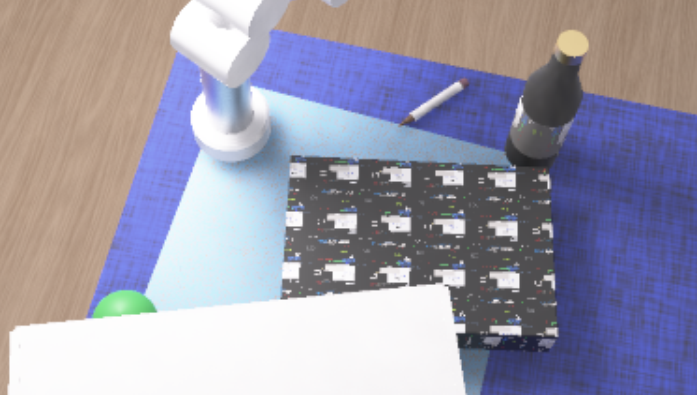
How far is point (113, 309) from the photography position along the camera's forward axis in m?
1.092

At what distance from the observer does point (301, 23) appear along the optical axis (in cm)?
241.1

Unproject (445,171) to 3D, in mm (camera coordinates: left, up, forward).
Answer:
(-104, 28, 1176)

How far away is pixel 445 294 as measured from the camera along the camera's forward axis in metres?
0.925

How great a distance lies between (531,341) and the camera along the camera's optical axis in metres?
1.122

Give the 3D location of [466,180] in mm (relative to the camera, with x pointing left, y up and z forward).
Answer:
(-126, 18, 1172)

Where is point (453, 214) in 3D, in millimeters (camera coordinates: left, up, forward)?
(-110, -17, 1156)

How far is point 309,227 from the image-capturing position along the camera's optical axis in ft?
3.757

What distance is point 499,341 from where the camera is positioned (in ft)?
3.696

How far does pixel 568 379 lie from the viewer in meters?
1.145

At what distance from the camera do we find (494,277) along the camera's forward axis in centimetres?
112.8

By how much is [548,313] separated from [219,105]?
400mm

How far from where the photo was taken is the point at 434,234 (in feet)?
3.759
